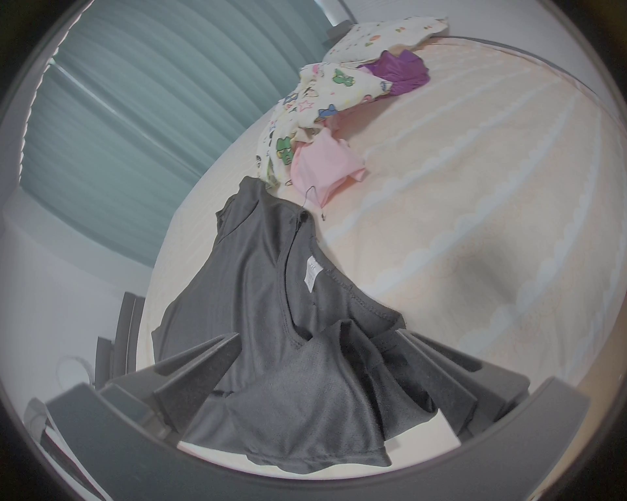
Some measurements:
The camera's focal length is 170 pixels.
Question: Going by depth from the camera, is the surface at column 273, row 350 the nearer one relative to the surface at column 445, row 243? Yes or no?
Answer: No.

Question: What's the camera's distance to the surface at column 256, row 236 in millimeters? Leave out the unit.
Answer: 245

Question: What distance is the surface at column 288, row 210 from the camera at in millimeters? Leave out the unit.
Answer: 238

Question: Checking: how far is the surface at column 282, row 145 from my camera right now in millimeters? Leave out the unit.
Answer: 231

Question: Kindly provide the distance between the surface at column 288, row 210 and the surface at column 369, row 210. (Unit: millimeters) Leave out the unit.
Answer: 118

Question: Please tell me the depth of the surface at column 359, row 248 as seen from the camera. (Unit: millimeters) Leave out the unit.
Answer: 161

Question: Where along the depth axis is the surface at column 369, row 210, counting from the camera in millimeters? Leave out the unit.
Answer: 171

